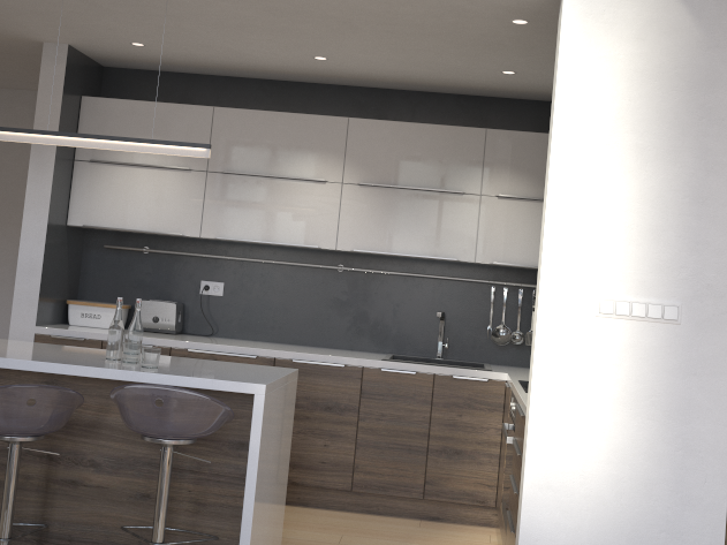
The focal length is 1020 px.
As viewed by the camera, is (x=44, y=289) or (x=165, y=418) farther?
(x=44, y=289)

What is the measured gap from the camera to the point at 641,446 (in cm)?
384

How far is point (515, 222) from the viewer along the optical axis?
5.96m

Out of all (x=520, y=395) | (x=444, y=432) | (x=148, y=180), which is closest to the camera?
(x=520, y=395)

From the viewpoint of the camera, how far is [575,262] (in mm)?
3874

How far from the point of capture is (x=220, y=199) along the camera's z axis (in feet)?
20.1

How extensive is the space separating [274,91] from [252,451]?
3.06 m

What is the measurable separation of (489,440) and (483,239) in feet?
3.81

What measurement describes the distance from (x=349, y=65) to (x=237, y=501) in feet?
8.76

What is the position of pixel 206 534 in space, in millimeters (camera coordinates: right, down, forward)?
(-619, 1032, 4129)

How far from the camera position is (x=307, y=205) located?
6.08m

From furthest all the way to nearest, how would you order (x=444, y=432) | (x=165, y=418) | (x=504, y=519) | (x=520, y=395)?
(x=444, y=432) > (x=504, y=519) > (x=520, y=395) > (x=165, y=418)

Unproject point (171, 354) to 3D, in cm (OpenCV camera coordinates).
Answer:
(-109, 46, 585)

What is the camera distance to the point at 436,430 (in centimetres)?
571

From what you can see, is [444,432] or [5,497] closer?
[5,497]

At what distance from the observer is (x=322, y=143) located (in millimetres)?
6079

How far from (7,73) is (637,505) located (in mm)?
5330

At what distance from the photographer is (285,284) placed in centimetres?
641

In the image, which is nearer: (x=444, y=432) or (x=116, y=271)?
(x=444, y=432)

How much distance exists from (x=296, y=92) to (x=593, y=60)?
2.88 m

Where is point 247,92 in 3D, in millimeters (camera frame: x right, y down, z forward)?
(-739, -1142, 6452)

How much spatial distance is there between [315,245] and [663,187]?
2.65 metres

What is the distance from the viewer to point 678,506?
3.82 m
